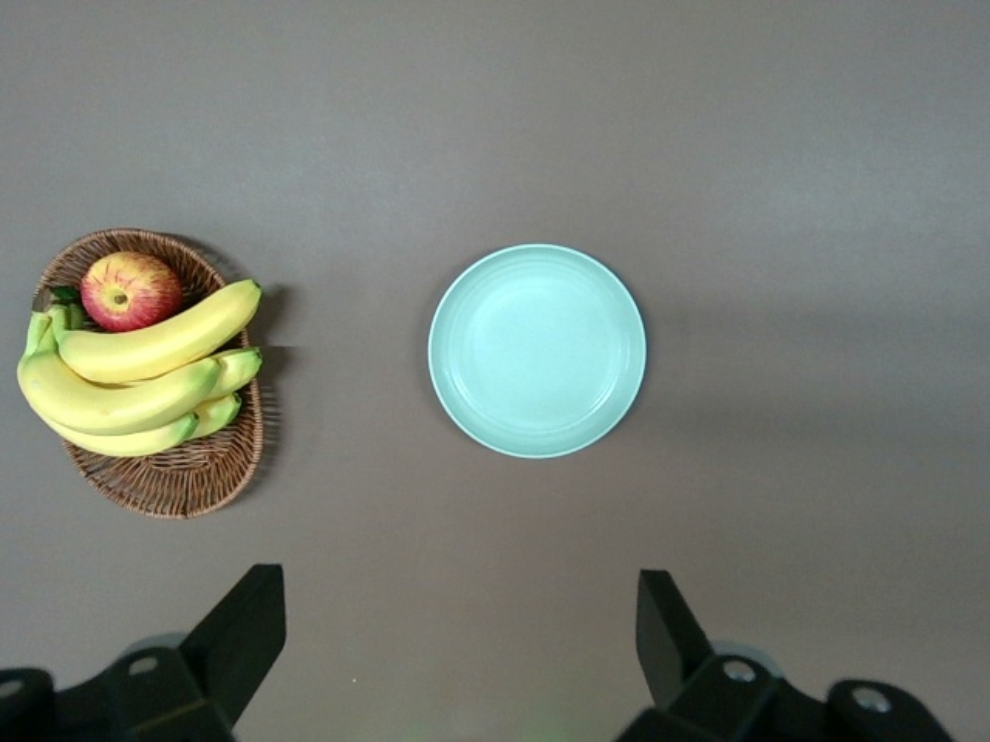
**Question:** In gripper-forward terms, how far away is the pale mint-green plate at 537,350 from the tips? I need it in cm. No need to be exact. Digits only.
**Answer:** 41

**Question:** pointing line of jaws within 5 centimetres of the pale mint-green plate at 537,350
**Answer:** Nope.

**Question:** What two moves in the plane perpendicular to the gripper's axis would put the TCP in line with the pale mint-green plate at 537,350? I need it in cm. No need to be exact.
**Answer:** 5 right, then 5 up

